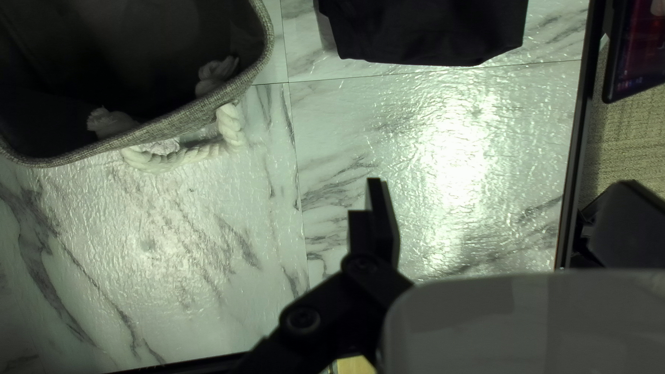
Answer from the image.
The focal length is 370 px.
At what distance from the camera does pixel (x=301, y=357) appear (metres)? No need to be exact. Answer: 0.09 m
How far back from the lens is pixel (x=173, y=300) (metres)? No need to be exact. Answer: 0.41 m
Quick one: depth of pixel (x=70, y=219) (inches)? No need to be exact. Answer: 15 in
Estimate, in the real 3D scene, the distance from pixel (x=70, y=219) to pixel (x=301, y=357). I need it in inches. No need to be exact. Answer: 15 in
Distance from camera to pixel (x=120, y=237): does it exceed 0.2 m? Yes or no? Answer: yes
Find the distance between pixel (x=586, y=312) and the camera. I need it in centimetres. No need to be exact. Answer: 7 cm
